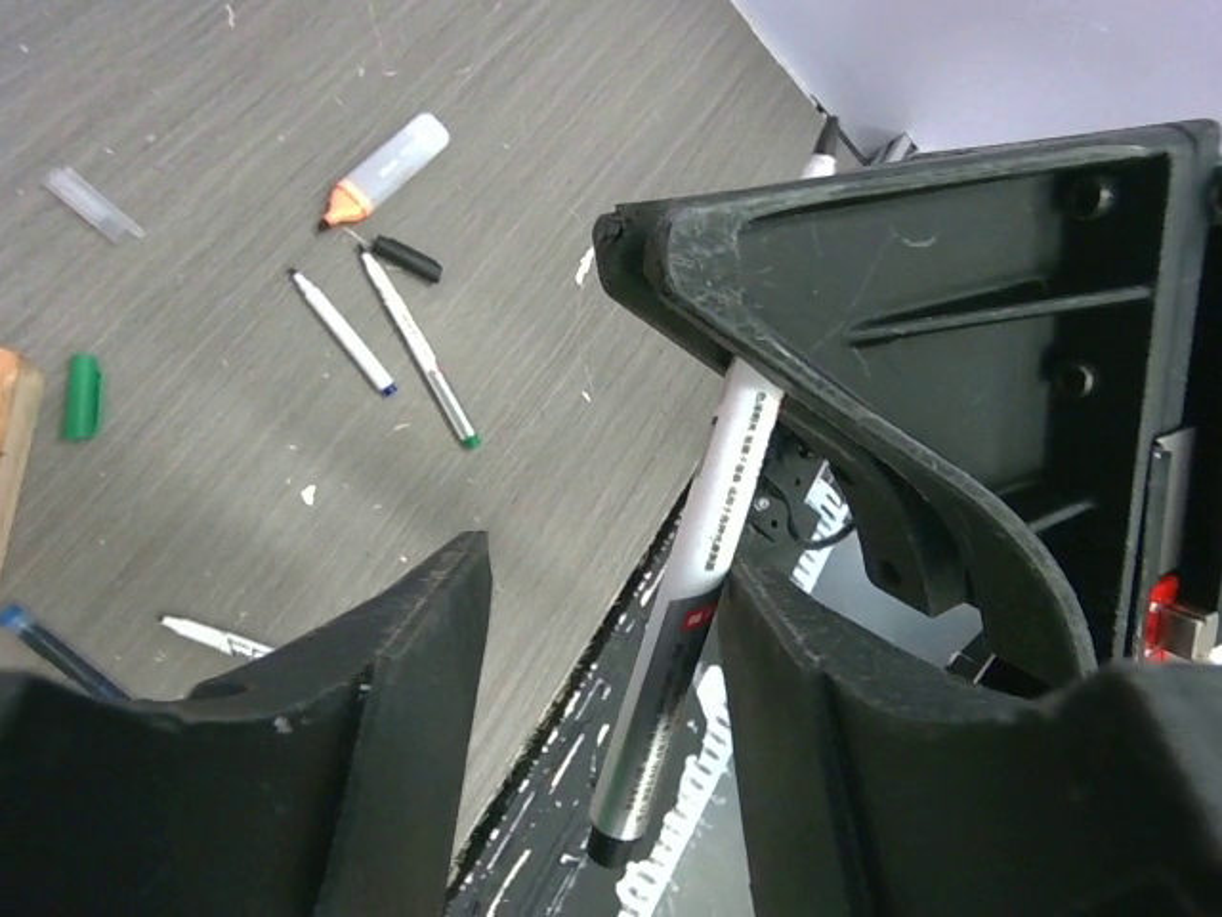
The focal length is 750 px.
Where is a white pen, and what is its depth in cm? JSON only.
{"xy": [379, 377], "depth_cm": 42.6}
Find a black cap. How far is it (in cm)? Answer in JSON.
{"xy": [608, 851], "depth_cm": 13.4}
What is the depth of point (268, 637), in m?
0.39
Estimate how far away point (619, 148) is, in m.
0.54
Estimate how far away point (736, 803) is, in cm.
51.8
